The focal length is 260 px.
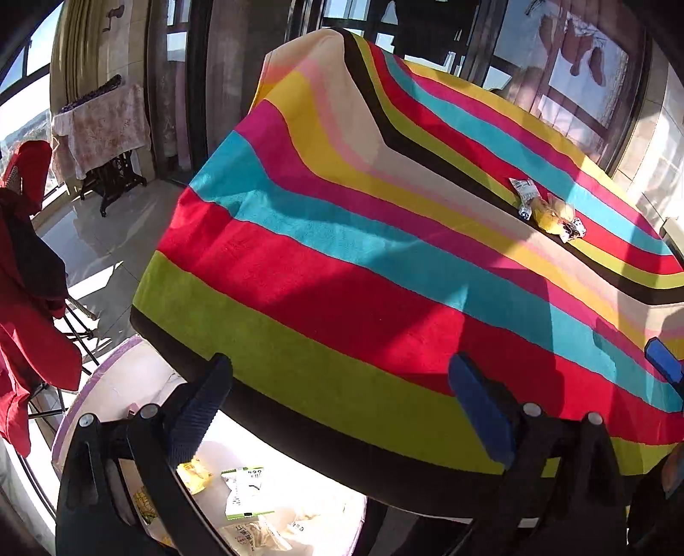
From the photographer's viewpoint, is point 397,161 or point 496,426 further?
point 397,161

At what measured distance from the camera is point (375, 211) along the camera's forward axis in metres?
0.247

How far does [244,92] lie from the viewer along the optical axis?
970 millimetres

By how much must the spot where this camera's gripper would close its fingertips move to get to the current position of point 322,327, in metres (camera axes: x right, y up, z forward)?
(-0.011, 0.007, 0.025)

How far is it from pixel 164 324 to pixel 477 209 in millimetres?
356

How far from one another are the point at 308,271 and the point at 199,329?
3.27 inches

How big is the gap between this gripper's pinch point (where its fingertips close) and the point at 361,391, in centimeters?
2.7

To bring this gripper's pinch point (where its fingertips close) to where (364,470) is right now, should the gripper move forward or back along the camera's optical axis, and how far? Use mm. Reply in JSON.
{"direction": "back", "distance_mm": 20}

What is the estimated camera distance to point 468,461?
111 millimetres

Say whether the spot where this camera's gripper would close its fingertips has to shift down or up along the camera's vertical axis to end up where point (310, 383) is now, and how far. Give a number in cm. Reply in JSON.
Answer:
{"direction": "down", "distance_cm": 1.9}

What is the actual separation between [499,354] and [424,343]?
6.4 centimetres

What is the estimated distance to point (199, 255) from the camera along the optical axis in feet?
0.563

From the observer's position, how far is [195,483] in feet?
0.678

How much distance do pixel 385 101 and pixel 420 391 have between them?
1.278 feet

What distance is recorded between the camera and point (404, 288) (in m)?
0.187

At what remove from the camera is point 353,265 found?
7.61 inches

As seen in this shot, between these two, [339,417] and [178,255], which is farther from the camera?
[178,255]

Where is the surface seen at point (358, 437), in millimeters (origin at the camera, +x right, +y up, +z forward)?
(8, -78, 117)

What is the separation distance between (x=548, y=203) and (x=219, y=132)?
1500mm

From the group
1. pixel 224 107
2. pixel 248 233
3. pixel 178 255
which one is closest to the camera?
pixel 178 255

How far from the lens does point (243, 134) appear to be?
198 mm

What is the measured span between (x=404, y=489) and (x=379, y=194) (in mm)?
262

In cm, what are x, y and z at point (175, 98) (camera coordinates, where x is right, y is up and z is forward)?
(-98.1, 108.3, 103.7)

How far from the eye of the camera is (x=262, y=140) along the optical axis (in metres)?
0.207

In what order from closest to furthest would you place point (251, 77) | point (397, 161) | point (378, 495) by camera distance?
1. point (378, 495)
2. point (397, 161)
3. point (251, 77)

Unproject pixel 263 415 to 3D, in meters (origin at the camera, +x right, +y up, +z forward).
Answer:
(-0.041, -0.070, 0.121)

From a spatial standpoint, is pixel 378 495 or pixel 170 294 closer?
pixel 378 495
